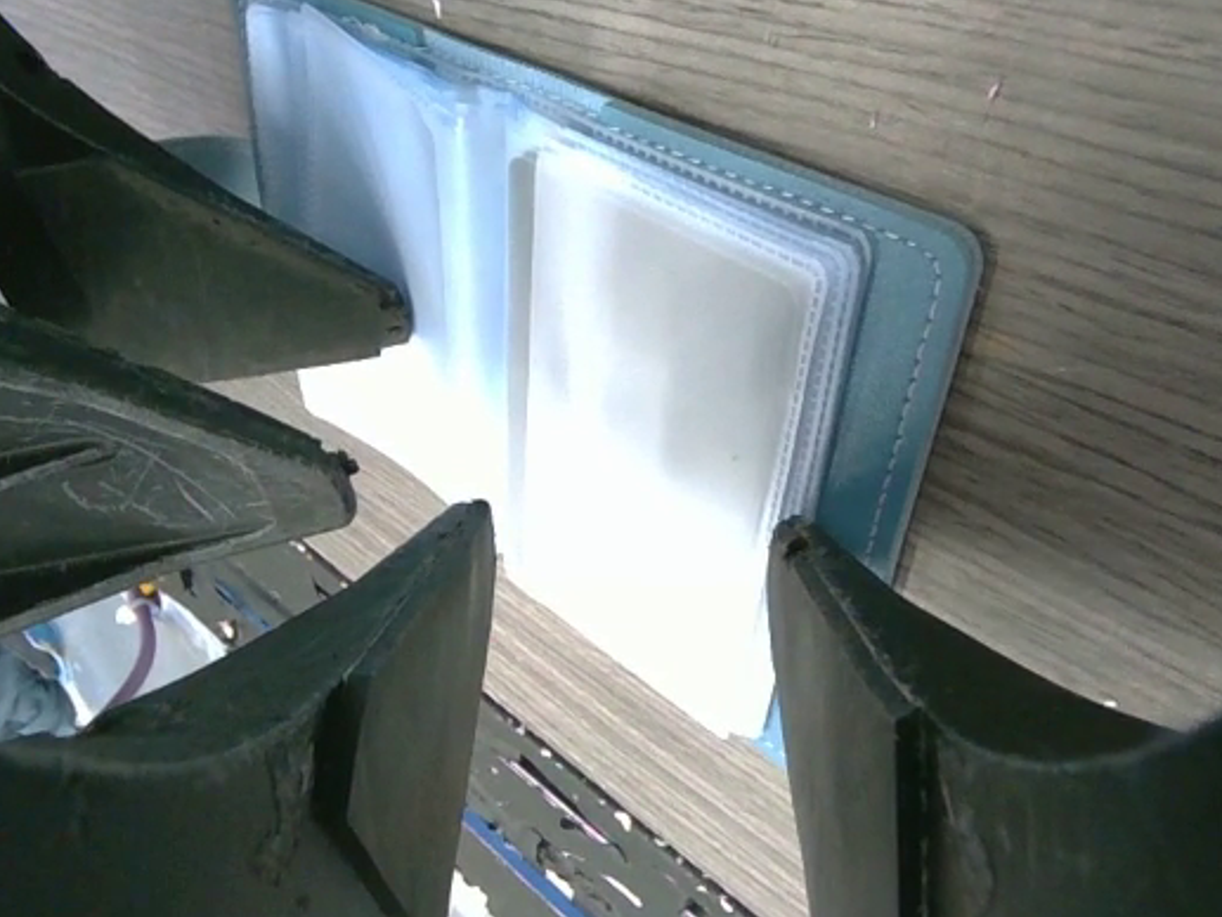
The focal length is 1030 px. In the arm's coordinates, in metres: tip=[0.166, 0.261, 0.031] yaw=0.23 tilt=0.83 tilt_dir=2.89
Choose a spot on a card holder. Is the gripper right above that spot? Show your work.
Card holder: at (663, 384)
Where the gripper would land: (698, 489)
Gap right in the image: about -0.008 m
Gap up in the image: about 0.016 m
Image right, in the arm's axes = (cos(yaw), sin(yaw)) = (cos(0.23), sin(0.23)) = (0.974, 0.228)
Image up, in the arm's axes = (-sin(yaw), cos(yaw)) = (-0.228, 0.974)
Move = gap right * image right + gap up * image up = -0.008 * (0.974, 0.228) + 0.016 * (-0.228, 0.974) = (-0.011, 0.014) m
Target = tip + move = (0.166, 0.261) + (-0.011, 0.014) = (0.155, 0.275) m
Distance to move = sqrt((-0.011)^2 + 0.014^2) = 0.018 m
Lined up (within 0.02 m)? 0.018 < 0.02, so yes
